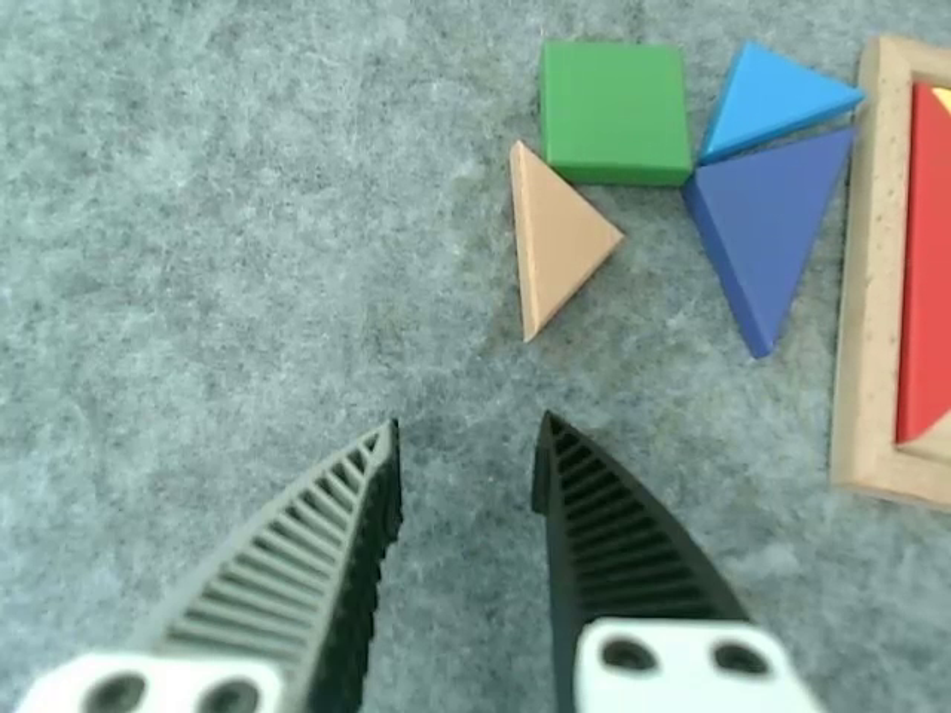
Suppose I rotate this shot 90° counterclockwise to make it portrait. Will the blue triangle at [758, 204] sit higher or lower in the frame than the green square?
Higher.
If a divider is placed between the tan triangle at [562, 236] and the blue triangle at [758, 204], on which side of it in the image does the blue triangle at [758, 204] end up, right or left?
Right.
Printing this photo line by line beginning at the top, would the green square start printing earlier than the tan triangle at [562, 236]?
Yes.
